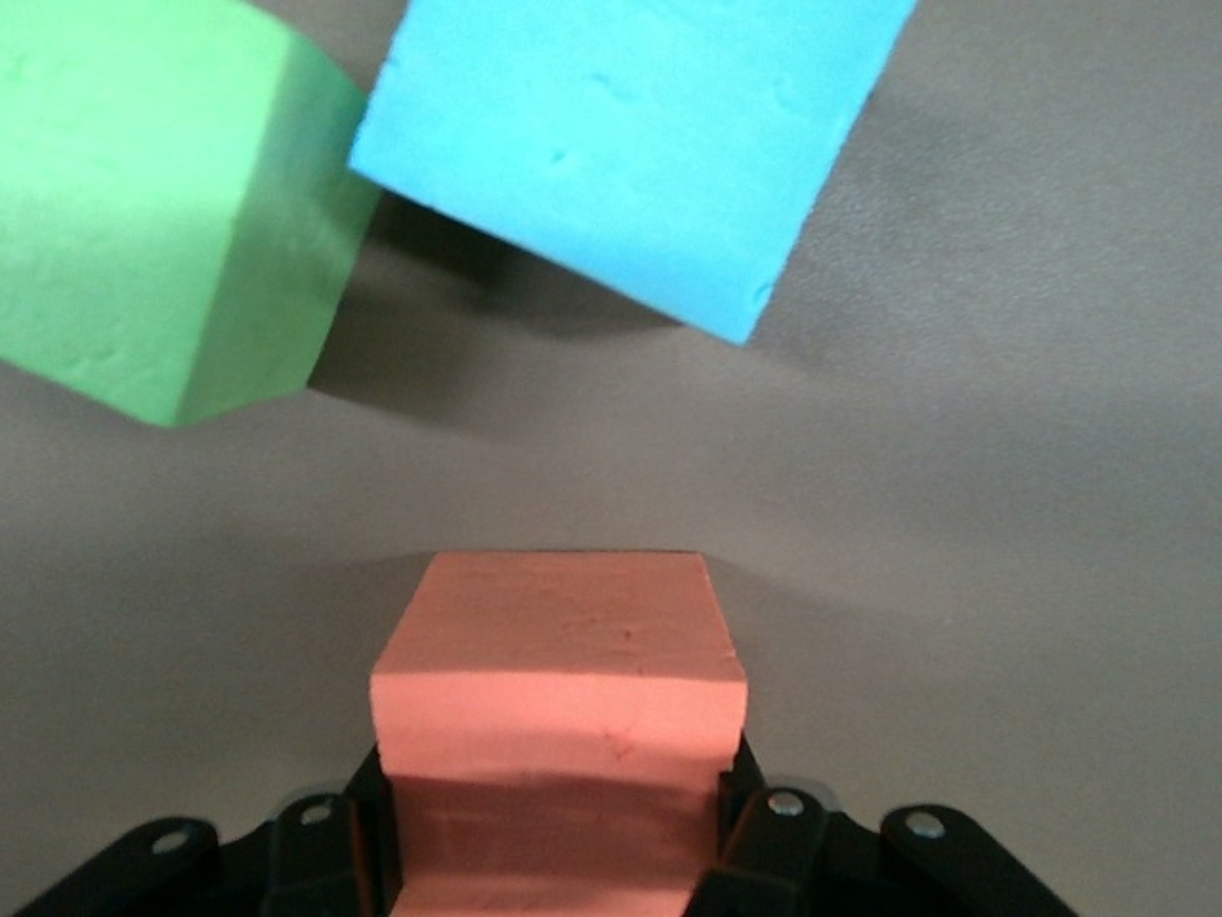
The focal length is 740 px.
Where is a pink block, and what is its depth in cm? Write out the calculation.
Position in the image: (562, 692)
Opposite edges: (377, 734), (739, 734)
Size in the image = 739 - 377 = 362 px
Real size: about 5.8 cm
Depth = focal length * real size / size in the image = 740 * 5.8 / 362 = 11.9 cm
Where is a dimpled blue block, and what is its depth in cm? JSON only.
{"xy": [646, 144], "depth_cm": 10.0}
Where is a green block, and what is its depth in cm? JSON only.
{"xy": [184, 209], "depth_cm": 10.1}
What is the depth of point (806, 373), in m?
0.17
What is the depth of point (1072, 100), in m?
0.15
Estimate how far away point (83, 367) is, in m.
0.11
